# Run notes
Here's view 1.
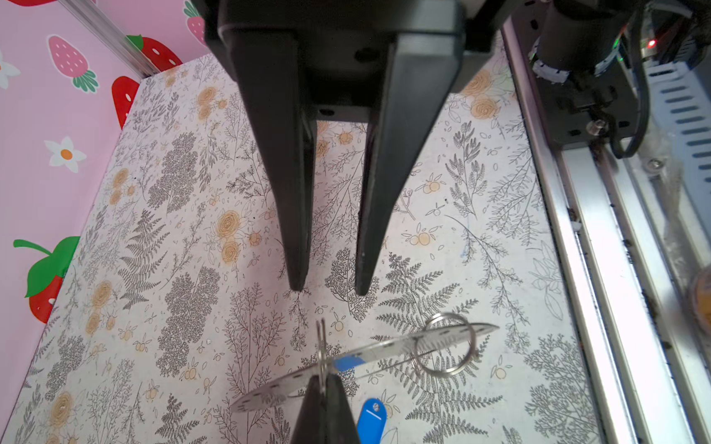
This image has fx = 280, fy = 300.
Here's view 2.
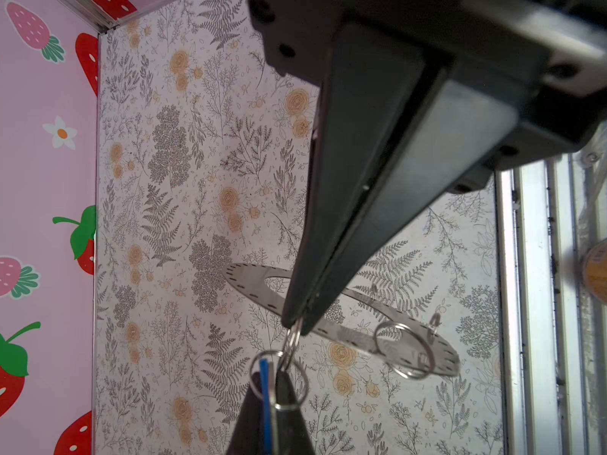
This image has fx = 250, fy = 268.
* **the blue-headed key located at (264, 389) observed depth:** 3.0 inches
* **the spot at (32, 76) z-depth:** 17.4 inches
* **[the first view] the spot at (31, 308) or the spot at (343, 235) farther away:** the spot at (31, 308)
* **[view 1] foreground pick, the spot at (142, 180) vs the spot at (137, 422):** the spot at (137, 422)
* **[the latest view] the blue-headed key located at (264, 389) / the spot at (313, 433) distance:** 14.8 inches
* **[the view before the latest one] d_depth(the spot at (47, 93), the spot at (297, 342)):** 6.9 inches
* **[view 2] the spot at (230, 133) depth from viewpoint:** 17.3 inches
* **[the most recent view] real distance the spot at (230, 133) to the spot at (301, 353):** 14.2 inches
